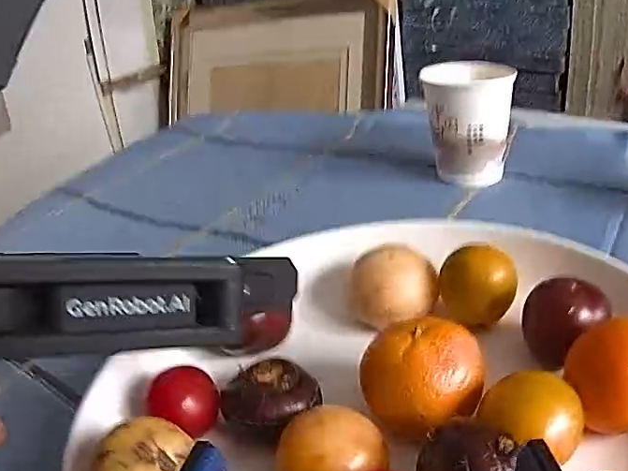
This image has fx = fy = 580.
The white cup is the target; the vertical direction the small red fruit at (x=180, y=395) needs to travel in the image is up.
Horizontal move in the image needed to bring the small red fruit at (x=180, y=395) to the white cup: right.
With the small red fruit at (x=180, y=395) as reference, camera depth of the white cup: farther.
